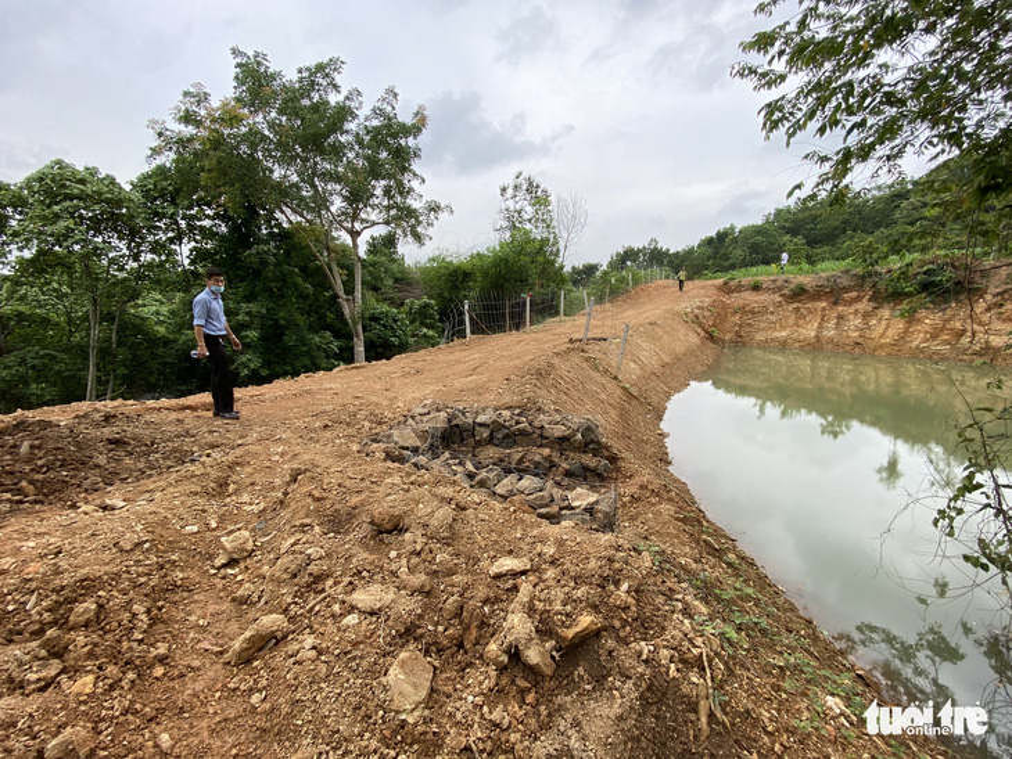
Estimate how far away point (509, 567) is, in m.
2.07
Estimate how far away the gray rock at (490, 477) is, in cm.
322.5
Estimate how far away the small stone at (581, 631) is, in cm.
173.8
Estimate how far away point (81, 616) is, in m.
1.66
